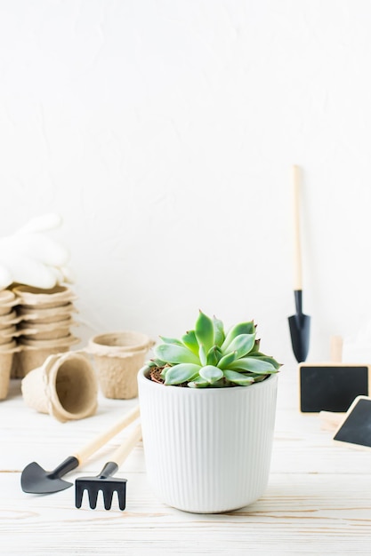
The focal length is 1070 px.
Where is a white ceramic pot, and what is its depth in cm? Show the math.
Location: (207, 443)
Opposite edges: (141, 422), (270, 463)
Span in pixels = √((270 - 141)² + (463 - 422)²) = 135 px
Real span ≈ 10.9 cm
Distance from the camera = focal length · real span / span in pixels = 1070 · 10.9 / 135 = 86.4 cm
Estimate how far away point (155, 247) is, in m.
1.290
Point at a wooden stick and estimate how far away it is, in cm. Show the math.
Location: (296, 231)
Opposite edges: (295, 166), (298, 289)
Span in pixels = √((298 - 295)² + (289 - 166)²) = 123 px
Real span ≈ 14.5 cm
Distance from the camera = focal length · real span / span in pixels = 1070 · 14.5 / 123 = 126.1 cm
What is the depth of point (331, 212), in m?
1.275
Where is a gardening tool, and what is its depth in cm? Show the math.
Location: (299, 317)
Opposite edges: (295, 166), (301, 361)
Span in pixels = √((301 - 295)² + (361 - 166)²) = 195 px
Real span ≈ 23.3 cm
Distance from the camera = focal length · real span / span in pixels = 1070 · 23.3 / 195 = 127.9 cm
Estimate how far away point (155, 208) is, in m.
1.282
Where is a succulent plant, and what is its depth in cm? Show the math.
Location: (213, 355)
Opposite edges: (147, 362), (271, 357)
Span in pixels = √((271 - 147)² + (362 - 357)²) = 124 px
Real span ≈ 10.1 cm
Distance from the camera = focal length · real span / span in pixels = 1070 · 10.1 / 124 = 87.2 cm
